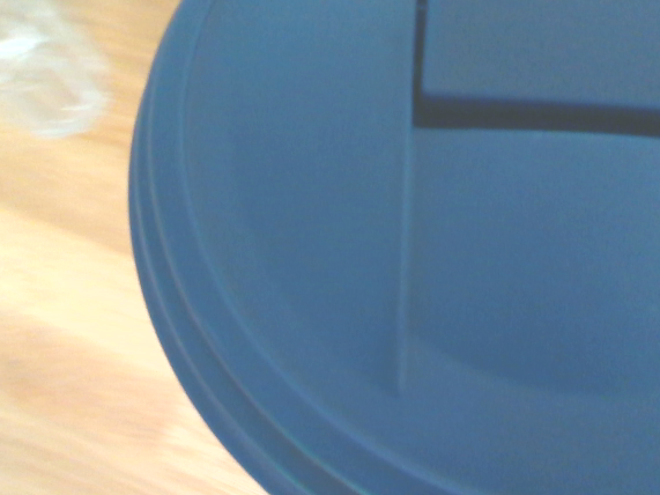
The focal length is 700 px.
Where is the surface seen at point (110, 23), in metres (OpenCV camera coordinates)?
(-0.139, -0.142, 0.449)

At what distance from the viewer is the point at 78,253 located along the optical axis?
1.380ft

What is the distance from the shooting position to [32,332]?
41.1cm

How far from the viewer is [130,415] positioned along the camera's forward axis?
39.8 cm

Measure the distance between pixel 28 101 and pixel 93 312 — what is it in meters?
0.141

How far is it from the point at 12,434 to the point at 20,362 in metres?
0.040

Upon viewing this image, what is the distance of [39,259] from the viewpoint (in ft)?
1.381

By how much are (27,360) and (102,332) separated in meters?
0.046

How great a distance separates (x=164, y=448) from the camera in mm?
392

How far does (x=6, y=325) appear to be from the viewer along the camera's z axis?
41.3 cm

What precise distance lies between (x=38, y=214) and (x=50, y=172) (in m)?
0.027

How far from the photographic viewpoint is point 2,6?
0.449 meters

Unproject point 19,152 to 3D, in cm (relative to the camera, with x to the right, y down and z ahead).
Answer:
(-19.1, -5.9, 43.7)

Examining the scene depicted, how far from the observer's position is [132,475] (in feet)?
1.286

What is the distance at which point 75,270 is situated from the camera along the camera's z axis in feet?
1.371

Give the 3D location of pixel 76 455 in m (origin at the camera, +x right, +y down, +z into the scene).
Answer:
(-0.141, 0.116, 0.399)
